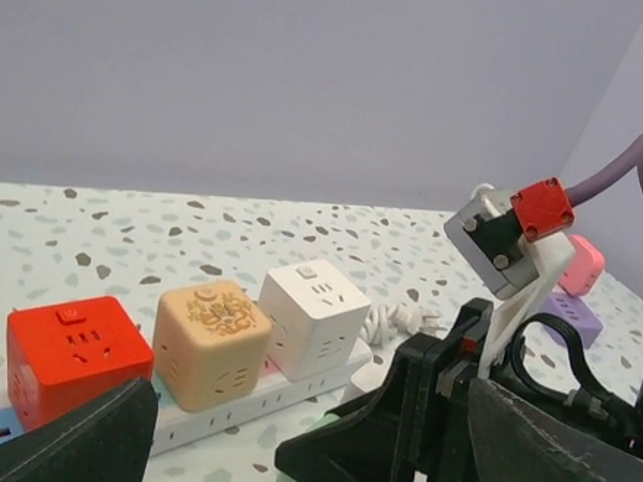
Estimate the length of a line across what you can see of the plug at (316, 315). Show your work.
Real size ≈ 7.9 cm
Edges: (306, 265), (327, 369)
Size in the image = √((327 − 306)² + (369 − 265)²) = 106 px
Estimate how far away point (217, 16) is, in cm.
57.8
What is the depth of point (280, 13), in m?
0.602
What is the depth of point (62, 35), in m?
0.529
